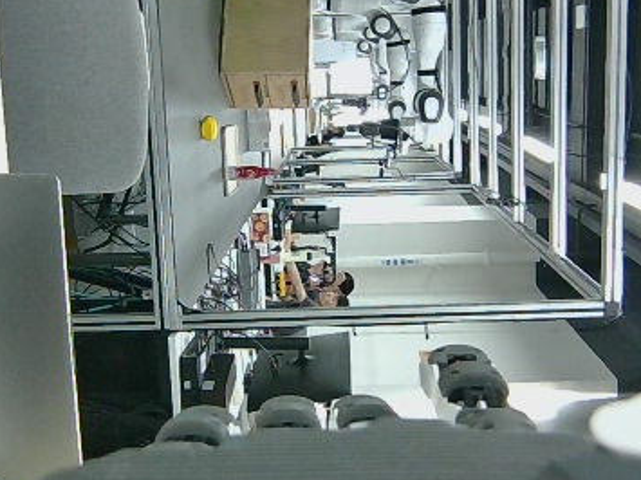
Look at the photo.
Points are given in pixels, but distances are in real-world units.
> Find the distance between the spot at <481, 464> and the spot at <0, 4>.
approximately 121.2 cm
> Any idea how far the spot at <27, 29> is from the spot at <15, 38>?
approximately 2.3 cm
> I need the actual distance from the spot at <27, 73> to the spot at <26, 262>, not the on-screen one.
approximately 46.1 cm
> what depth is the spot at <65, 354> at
approximately 85.6 cm
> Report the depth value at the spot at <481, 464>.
approximately 10.0 cm
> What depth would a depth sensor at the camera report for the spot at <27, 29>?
approximately 117.5 cm
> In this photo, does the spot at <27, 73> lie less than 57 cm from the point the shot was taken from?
no
